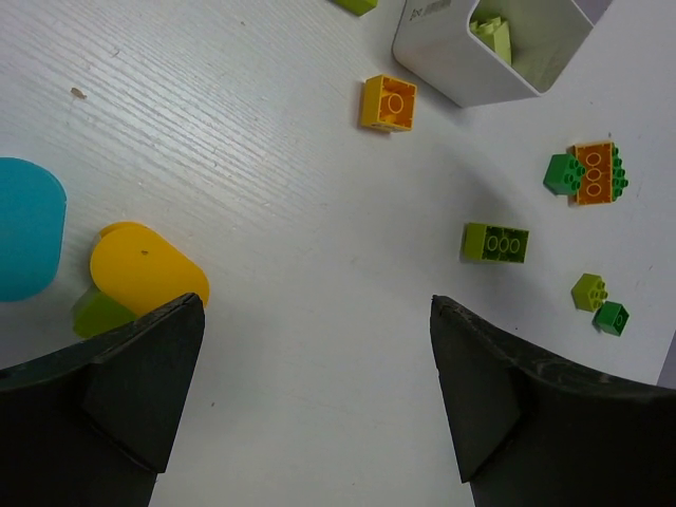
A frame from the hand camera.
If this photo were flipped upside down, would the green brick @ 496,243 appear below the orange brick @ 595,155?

no

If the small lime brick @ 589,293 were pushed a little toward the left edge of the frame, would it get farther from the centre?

no

